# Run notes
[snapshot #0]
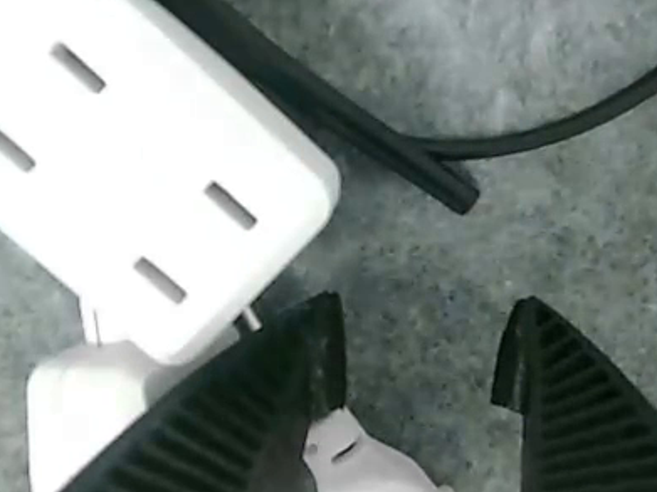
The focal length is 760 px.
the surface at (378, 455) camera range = 12.2 cm
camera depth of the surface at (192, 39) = 9.3 cm
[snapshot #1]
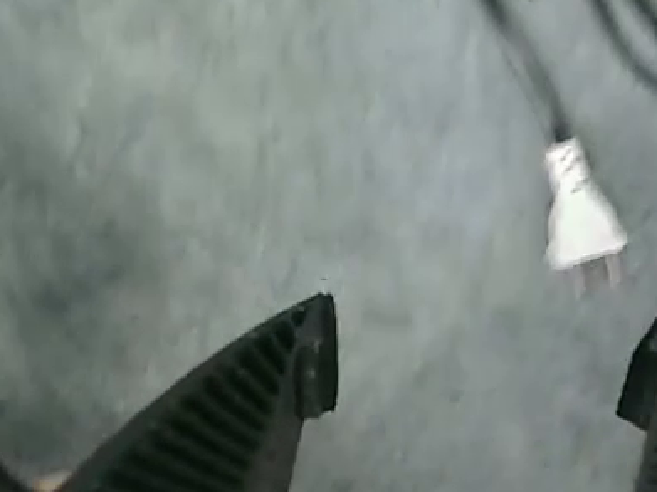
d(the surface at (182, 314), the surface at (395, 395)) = 7.8 cm
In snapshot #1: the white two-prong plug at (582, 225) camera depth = 24.9 cm
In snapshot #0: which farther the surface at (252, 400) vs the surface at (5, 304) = The surface at (5, 304)
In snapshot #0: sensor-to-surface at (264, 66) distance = 11.0 cm
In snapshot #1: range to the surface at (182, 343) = 26.3 cm
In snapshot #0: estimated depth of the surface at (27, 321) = 13.0 cm
